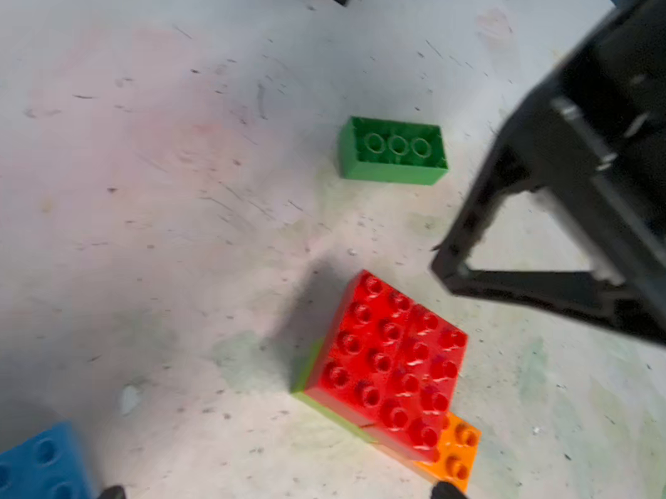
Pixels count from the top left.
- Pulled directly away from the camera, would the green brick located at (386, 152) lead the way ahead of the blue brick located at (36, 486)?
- yes
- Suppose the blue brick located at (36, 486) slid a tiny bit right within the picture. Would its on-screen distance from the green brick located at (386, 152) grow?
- no
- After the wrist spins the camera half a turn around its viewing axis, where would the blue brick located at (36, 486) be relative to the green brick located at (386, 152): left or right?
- right
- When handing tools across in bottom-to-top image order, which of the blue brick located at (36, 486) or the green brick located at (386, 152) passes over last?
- the green brick
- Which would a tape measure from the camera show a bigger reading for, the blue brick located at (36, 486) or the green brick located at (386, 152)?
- the green brick
